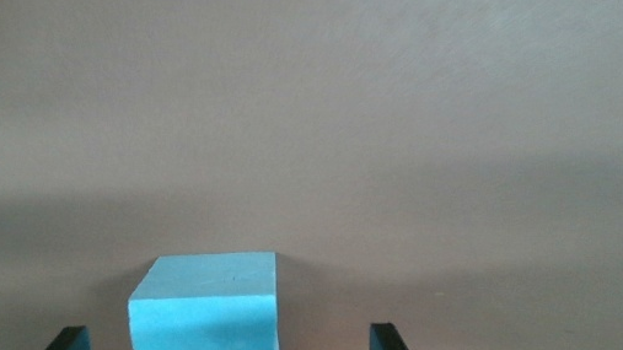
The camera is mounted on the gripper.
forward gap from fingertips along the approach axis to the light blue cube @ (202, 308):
2cm
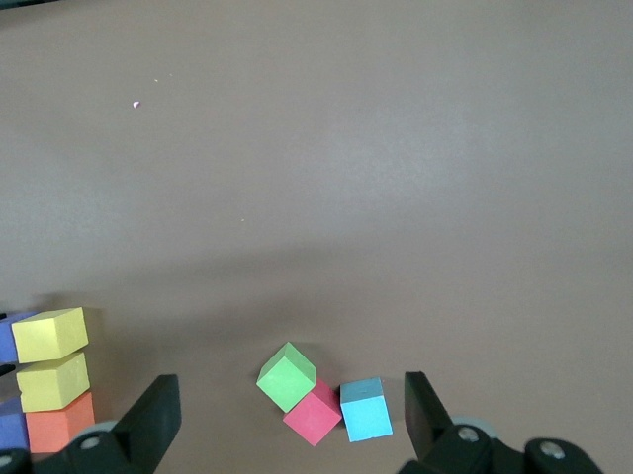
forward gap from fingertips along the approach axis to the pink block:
34cm
